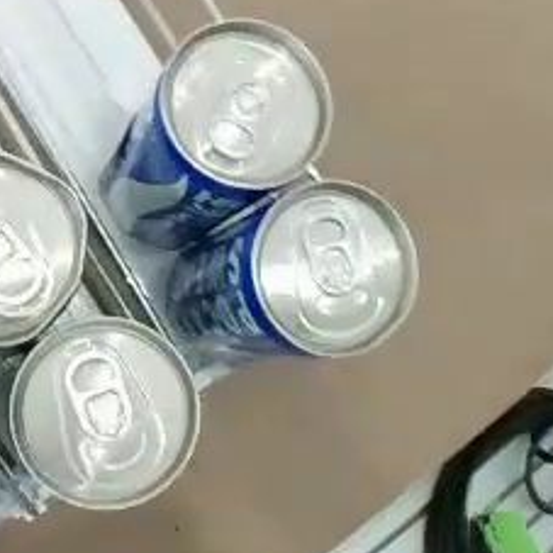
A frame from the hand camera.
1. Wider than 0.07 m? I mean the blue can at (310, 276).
Nope.
